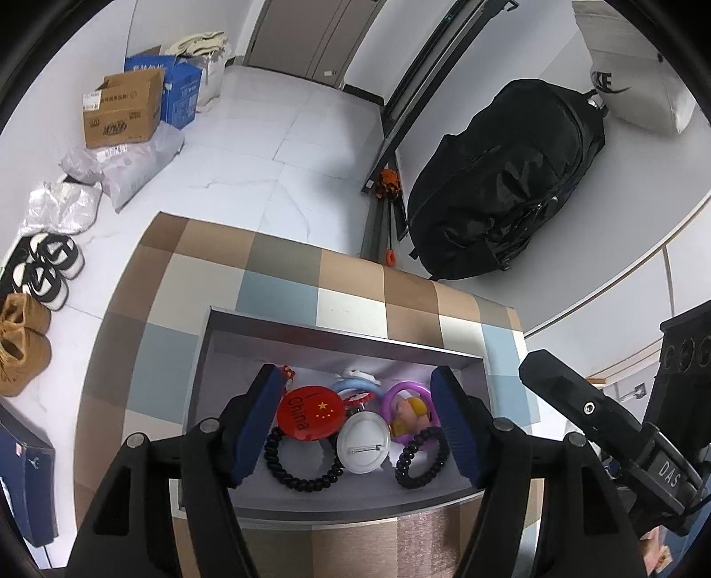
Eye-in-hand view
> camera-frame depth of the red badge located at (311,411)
Seen from the camera, the red badge located at (311,411) lies at a depth of 155 millimeters.
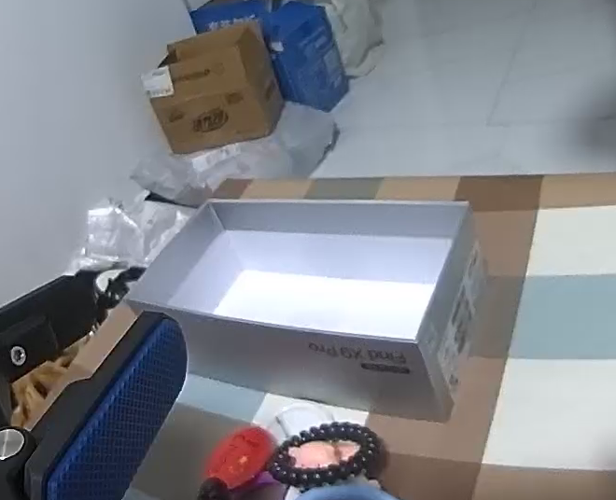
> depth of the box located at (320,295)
Seen from the camera, the box located at (320,295) lies at a depth of 370 millimeters.
